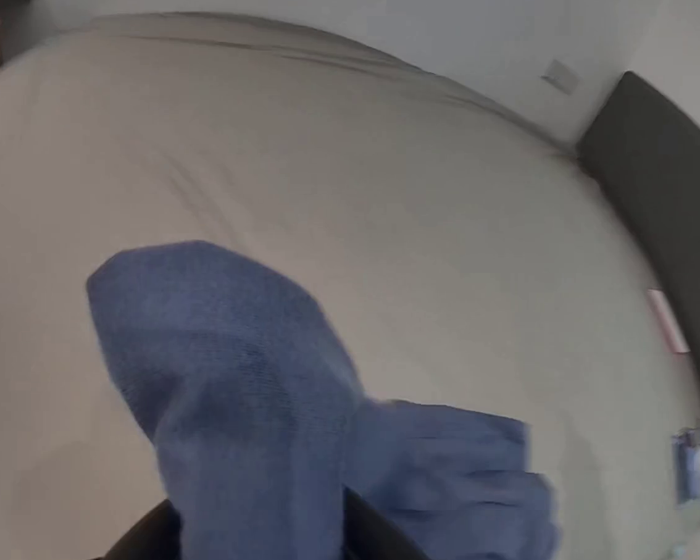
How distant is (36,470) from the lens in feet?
0.48

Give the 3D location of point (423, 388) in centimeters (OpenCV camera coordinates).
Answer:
(7.2, 10.1, 32.1)

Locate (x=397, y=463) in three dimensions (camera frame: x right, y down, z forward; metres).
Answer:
(0.040, 0.133, 0.236)

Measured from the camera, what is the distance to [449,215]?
52.7 cm

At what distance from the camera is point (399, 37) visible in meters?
1.06

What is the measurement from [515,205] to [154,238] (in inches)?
25.30

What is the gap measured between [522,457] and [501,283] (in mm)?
245

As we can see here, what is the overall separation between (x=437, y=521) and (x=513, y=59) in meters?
1.48

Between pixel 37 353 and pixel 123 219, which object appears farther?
pixel 123 219

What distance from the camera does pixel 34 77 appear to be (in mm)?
437

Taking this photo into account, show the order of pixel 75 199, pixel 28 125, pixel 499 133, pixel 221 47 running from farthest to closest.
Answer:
pixel 499 133 > pixel 221 47 > pixel 28 125 > pixel 75 199

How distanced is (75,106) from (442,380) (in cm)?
65.5

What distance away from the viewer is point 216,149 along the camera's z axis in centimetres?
42.7

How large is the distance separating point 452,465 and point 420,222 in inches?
12.61

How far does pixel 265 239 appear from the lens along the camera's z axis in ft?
1.17

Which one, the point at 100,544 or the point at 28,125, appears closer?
the point at 100,544

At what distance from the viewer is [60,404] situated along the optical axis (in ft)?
0.60

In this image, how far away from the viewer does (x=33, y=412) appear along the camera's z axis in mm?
170

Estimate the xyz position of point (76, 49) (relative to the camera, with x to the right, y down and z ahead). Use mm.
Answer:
(-616, -601, 557)

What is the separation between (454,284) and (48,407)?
439 millimetres

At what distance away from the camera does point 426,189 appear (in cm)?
54.9

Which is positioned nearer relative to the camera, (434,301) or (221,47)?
(434,301)

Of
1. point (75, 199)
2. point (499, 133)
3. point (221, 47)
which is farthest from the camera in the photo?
point (499, 133)
